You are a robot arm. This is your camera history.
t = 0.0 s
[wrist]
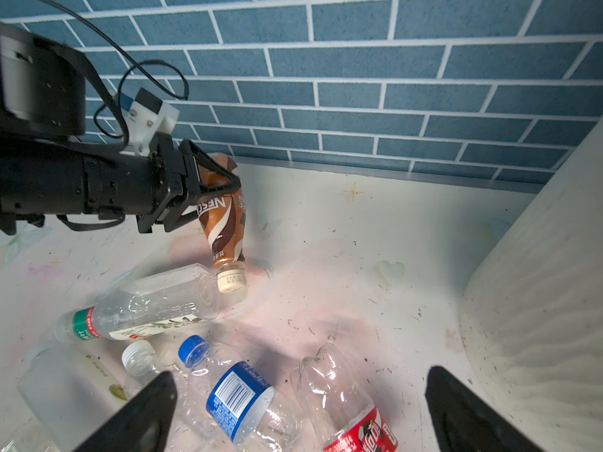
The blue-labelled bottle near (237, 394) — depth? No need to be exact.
The blue-labelled bottle near (237, 394) has a depth from the camera of 24 cm.
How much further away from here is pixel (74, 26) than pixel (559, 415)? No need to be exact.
The depth offset of pixel (74, 26) relative to pixel (559, 415) is 20 cm.
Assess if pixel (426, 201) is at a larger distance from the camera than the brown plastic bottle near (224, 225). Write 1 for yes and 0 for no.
1
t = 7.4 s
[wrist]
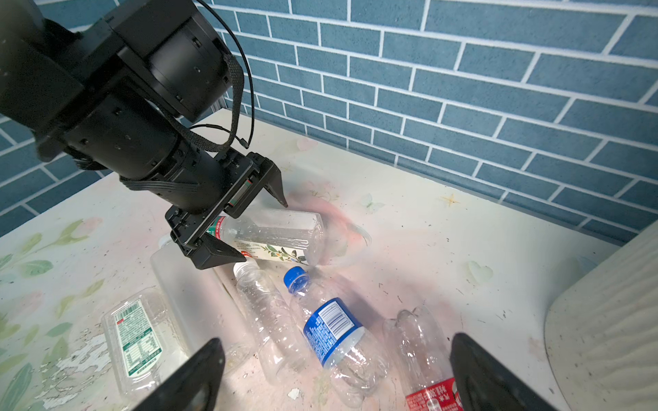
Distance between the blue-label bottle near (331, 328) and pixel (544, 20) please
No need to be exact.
The segment joining the blue-label bottle near (331, 328) and pixel (544, 20) has a length of 42 cm.
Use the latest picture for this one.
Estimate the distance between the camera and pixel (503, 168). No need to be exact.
Pixel (503, 168) sits 42 cm from the camera.
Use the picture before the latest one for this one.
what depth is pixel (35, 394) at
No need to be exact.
The camera is separated from pixel (35, 394) by 27 cm.
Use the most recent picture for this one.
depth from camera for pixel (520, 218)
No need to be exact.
Measured from the camera, pixel (520, 218) is 40 cm away.
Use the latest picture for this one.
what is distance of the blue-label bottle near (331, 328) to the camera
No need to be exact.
In camera coordinates, the blue-label bottle near (331, 328) has a depth of 25 cm.
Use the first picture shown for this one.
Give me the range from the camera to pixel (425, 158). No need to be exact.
The range from the camera to pixel (425, 158) is 42 cm.
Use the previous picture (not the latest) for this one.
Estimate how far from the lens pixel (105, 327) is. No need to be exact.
The camera depth at pixel (105, 327) is 31 cm.
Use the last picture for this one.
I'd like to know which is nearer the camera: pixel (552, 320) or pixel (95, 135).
Comparing pixel (552, 320) and pixel (95, 135), the smaller distance from the camera belongs to pixel (95, 135).
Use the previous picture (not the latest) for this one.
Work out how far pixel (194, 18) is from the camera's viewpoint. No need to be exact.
The photo places pixel (194, 18) at a depth of 34 cm.
